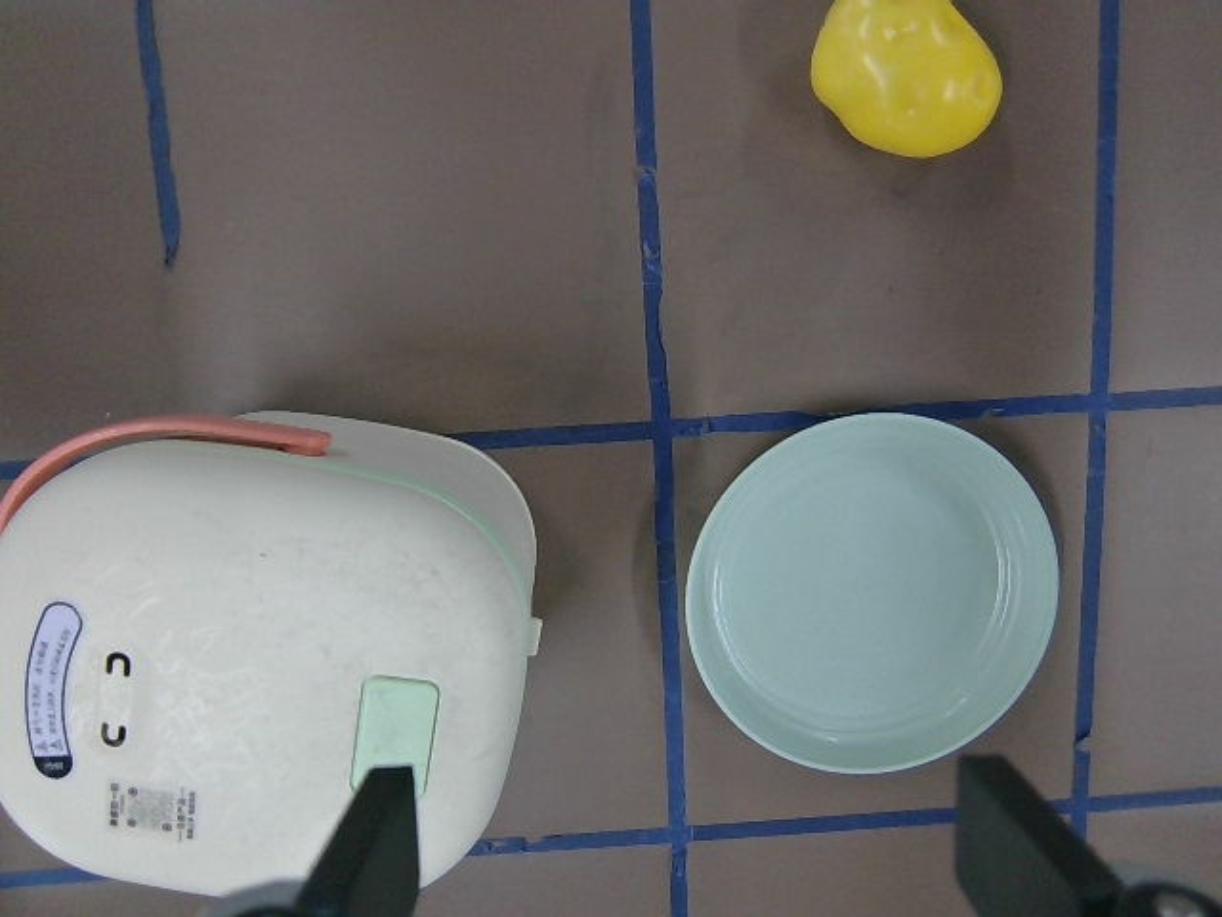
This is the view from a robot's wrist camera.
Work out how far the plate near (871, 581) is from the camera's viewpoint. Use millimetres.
483
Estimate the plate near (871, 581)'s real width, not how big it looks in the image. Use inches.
8.0
